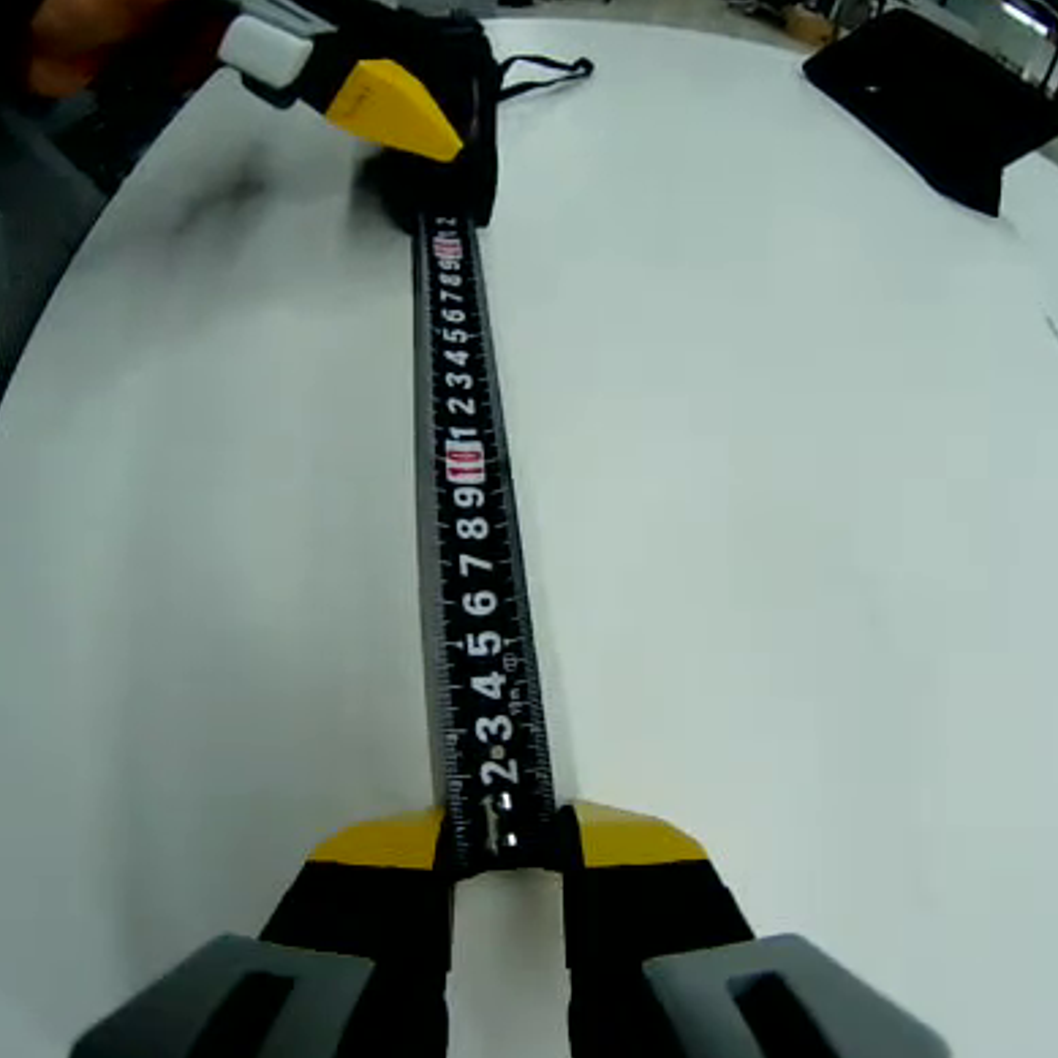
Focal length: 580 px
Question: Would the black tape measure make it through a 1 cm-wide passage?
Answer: Nope.

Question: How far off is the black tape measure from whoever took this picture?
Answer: 12.0 cm.

